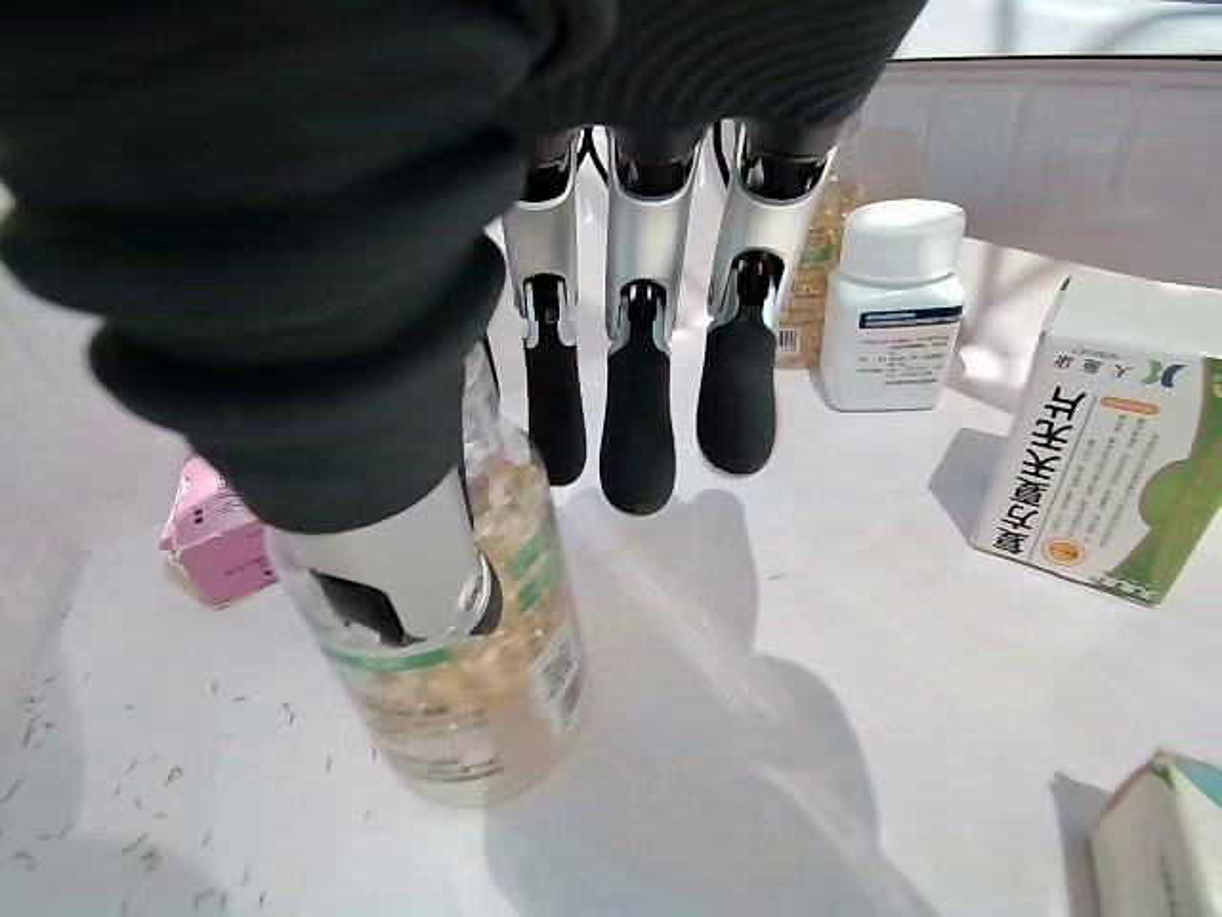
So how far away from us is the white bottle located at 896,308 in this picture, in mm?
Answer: Around 203 mm.
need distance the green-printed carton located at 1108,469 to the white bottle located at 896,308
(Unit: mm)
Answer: Around 89 mm.
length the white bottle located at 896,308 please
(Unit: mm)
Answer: Around 74 mm.
